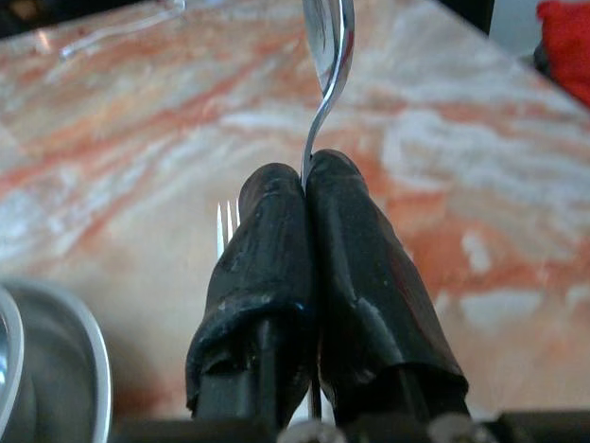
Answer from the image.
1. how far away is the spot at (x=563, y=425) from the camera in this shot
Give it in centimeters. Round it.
5
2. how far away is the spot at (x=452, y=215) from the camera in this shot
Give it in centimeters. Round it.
19
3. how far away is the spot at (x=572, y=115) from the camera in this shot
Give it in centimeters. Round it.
22
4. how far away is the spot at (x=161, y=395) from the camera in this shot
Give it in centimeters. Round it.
15
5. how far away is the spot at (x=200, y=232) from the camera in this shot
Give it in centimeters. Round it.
21
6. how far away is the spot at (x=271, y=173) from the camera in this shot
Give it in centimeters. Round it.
9
